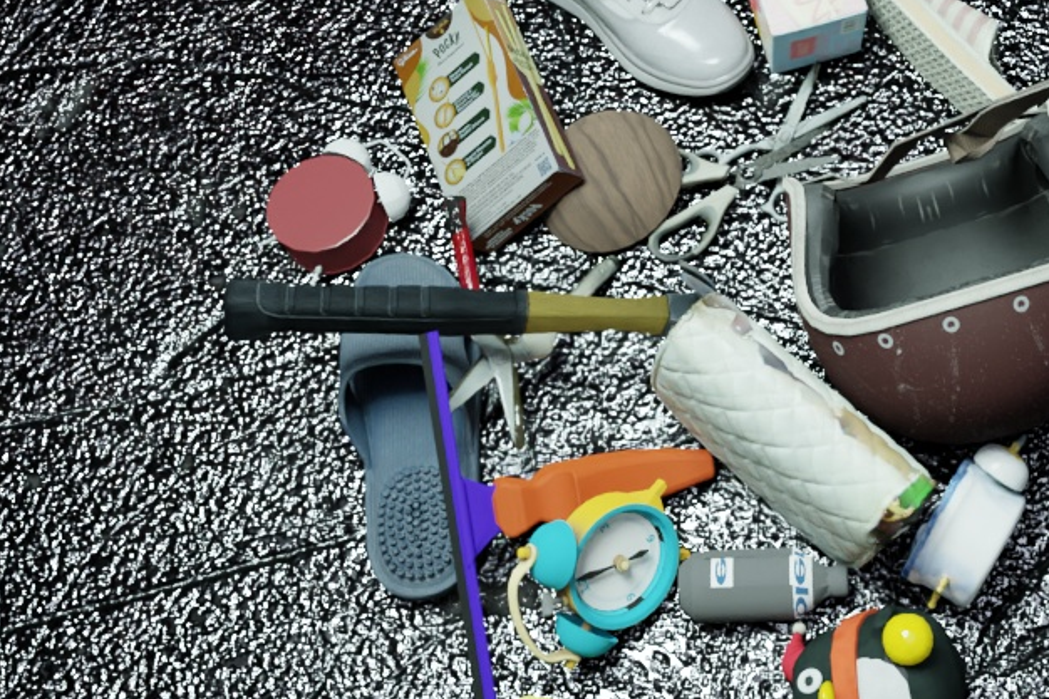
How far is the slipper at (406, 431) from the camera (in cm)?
108.3
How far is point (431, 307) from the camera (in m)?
1.020
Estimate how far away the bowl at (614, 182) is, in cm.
117.7
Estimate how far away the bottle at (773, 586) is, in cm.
101.4
